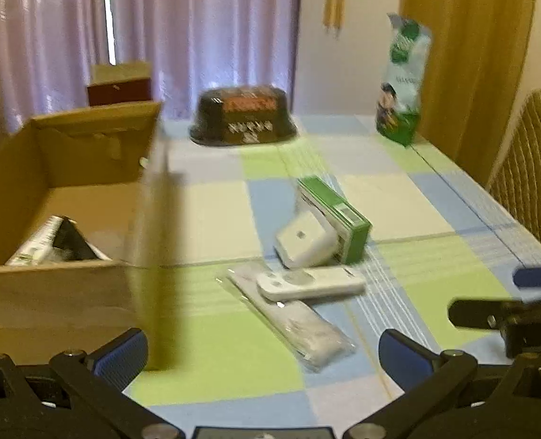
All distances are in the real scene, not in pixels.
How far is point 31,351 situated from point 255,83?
1.529 metres

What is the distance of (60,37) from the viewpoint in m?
1.198

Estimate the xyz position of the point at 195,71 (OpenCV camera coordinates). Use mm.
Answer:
(-336, -680, 1497)

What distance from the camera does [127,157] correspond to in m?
0.497

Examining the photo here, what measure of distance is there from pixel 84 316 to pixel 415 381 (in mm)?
219

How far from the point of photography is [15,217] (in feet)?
1.243

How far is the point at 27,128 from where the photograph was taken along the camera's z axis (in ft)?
1.342

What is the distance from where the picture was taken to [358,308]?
35.3 cm

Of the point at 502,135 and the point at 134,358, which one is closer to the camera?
the point at 134,358

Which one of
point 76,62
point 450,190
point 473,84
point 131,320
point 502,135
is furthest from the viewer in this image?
point 76,62

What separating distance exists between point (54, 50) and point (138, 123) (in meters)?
1.237

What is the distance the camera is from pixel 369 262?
41.2cm

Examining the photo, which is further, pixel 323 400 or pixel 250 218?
pixel 250 218

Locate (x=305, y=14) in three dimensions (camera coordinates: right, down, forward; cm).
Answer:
(14.7, -84.9, 128.4)

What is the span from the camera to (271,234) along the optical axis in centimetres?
44.5

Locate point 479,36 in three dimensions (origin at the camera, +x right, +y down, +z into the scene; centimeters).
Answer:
(58.1, -52.5, 76.7)

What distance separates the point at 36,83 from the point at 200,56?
77.4 cm

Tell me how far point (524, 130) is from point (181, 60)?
4.511 ft

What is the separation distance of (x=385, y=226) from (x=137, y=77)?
1.463 feet

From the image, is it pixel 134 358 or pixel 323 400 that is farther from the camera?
pixel 323 400

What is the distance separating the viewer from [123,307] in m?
0.223

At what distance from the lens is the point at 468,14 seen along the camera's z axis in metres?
0.724

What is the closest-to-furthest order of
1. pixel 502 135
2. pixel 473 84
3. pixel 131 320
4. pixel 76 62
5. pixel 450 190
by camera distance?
1. pixel 131 320
2. pixel 450 190
3. pixel 473 84
4. pixel 502 135
5. pixel 76 62
